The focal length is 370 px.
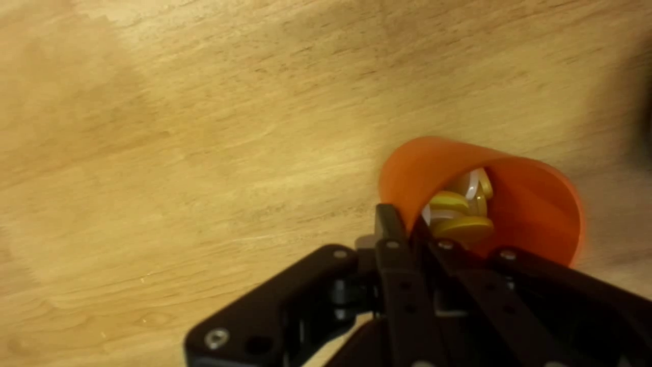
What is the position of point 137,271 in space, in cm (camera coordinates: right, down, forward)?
(-14.3, 6.5, 28.2)

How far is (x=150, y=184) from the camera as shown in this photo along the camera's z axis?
25.8cm

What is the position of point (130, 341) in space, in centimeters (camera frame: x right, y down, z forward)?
(-16.0, 12.7, 30.3)

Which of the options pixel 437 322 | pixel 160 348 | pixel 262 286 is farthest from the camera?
pixel 160 348

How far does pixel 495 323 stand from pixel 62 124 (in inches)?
10.96

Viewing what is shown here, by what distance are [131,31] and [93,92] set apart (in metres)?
0.048

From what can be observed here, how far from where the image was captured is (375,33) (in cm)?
21.2

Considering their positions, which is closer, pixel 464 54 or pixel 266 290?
pixel 266 290

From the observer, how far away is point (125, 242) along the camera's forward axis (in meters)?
0.275

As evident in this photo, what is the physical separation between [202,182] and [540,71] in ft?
0.717

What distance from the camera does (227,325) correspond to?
8.9cm

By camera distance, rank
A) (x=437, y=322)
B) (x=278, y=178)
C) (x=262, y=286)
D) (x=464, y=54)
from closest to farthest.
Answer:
(x=437, y=322) → (x=262, y=286) → (x=464, y=54) → (x=278, y=178)

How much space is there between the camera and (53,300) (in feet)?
0.976

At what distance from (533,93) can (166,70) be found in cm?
21.8

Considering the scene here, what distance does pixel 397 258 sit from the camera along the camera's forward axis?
119mm

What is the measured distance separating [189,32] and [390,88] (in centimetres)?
12.3

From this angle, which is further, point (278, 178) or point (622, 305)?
point (278, 178)

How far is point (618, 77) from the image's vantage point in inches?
8.19

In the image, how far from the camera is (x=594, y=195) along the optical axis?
0.230 metres

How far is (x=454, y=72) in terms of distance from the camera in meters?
0.215

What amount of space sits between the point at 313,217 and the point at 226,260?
74 millimetres

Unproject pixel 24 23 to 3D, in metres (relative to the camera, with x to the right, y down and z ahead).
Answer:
(-0.184, -0.099, 0.227)

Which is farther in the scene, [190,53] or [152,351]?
[152,351]
